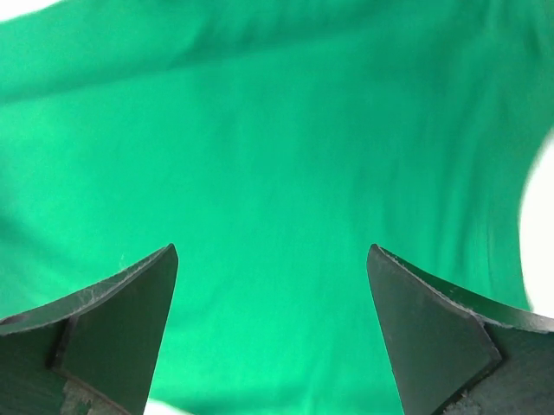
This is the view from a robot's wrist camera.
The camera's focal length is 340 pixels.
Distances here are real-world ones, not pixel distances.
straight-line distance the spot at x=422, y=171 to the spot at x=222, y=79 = 141 millimeters
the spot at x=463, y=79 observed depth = 182 millimeters
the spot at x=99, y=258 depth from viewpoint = 316 millimeters
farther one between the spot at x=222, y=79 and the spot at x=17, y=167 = the spot at x=17, y=167
